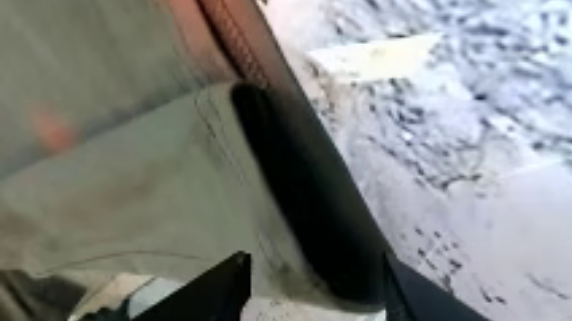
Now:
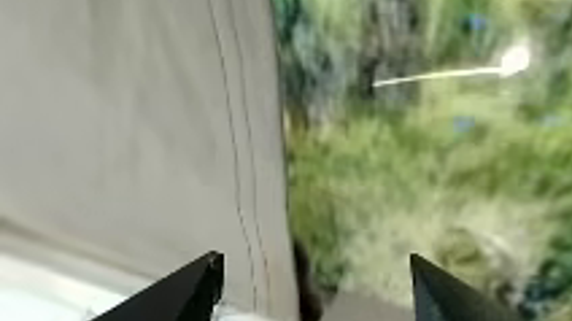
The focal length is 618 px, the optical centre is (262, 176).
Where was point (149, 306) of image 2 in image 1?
on the gripper
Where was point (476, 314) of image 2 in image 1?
on the gripper
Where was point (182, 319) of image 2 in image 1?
on the gripper
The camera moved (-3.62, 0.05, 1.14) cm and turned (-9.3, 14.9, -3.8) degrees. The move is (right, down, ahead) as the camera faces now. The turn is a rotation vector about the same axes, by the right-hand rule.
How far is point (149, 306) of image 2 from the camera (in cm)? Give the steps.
Same point in image 1: it moves with the camera, so can't triangulate
Depth by eye ≈ 12.8 cm
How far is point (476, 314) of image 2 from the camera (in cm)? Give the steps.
Same point in image 1: it moves with the camera, so can't triangulate
Depth by eye ≈ 12.5 cm
